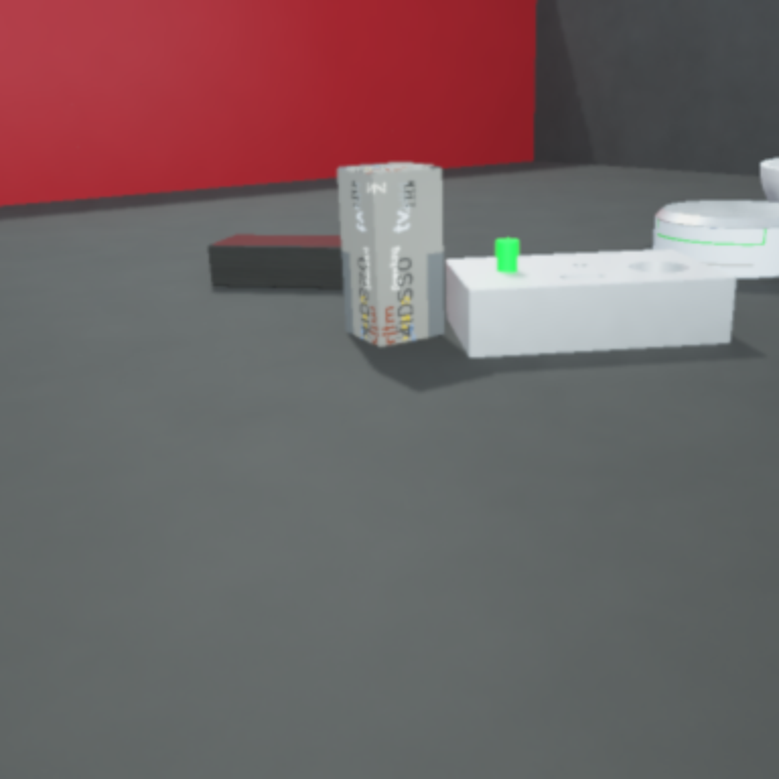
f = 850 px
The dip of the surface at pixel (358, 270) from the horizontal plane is 90°.
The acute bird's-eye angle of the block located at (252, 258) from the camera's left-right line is 14°.
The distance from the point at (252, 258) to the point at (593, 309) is 21 cm.
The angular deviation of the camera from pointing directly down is 71°.
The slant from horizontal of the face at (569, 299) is 90°.
